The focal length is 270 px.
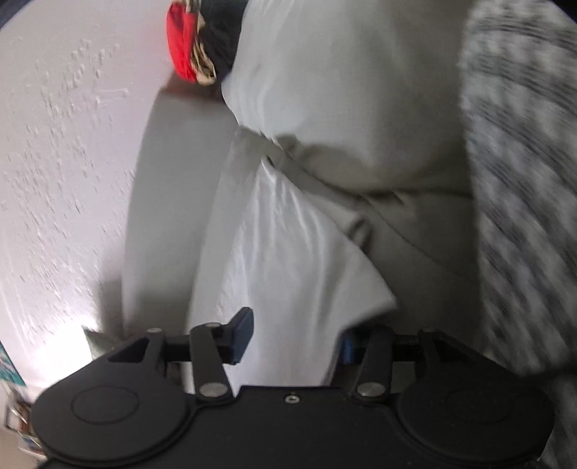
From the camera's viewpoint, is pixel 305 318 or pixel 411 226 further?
pixel 305 318

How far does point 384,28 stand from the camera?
8.3cm

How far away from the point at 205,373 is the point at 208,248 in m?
0.534

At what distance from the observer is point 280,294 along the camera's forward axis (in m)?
0.188

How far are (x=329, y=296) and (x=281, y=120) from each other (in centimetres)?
18.2

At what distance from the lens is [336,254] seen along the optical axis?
146mm

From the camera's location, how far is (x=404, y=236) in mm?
131

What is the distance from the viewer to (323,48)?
12.4 centimetres

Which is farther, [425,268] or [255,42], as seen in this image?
[255,42]

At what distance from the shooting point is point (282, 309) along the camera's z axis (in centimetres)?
18.2

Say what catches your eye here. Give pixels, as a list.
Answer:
- black-and-white patterned textile [522,180]

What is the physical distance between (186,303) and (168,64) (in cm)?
72.6

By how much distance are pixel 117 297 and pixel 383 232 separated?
1.087 meters

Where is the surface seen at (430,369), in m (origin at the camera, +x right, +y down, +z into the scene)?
(0.037, 0.033, 0.060)

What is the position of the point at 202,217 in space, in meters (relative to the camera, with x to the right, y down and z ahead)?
(-0.238, -0.080, 0.653)

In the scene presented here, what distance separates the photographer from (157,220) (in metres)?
0.663

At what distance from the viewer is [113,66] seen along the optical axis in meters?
0.491

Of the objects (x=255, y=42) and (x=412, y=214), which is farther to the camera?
(x=255, y=42)
